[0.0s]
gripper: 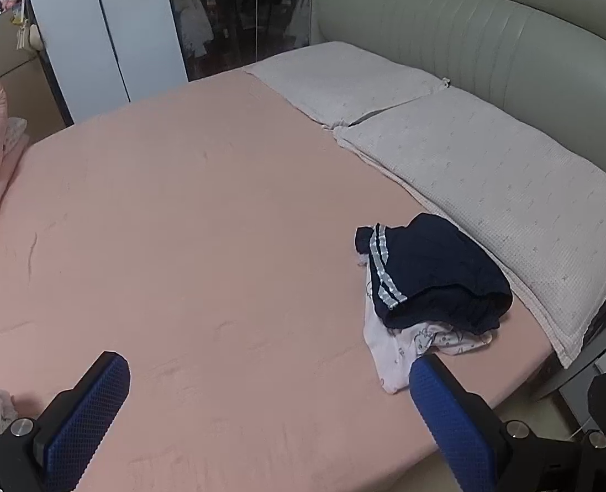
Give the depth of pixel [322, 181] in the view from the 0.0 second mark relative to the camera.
70 centimetres
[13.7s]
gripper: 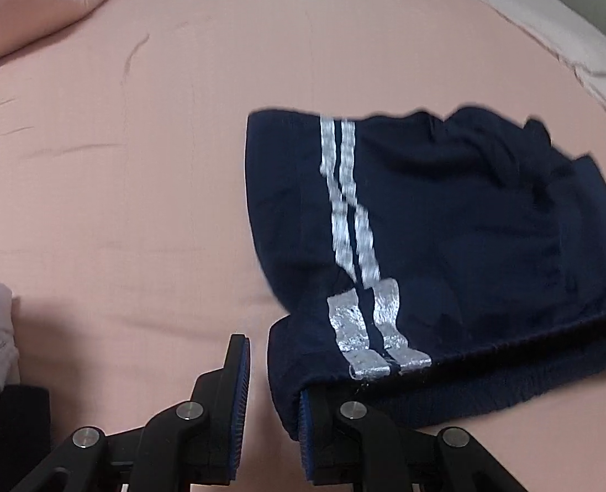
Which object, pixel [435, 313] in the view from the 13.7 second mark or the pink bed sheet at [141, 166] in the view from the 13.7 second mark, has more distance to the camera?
the pink bed sheet at [141, 166] in the view from the 13.7 second mark
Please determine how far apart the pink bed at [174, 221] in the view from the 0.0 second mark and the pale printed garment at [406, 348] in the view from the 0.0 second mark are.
49 centimetres
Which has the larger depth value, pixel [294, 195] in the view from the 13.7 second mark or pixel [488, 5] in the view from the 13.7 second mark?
pixel [488, 5] in the view from the 13.7 second mark
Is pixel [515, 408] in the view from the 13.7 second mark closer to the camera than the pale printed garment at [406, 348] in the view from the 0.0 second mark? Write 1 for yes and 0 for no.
1
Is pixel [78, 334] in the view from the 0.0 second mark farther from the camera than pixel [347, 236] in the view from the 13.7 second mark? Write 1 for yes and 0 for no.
1
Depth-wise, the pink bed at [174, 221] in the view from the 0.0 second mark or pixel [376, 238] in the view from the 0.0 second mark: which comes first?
pixel [376, 238] in the view from the 0.0 second mark
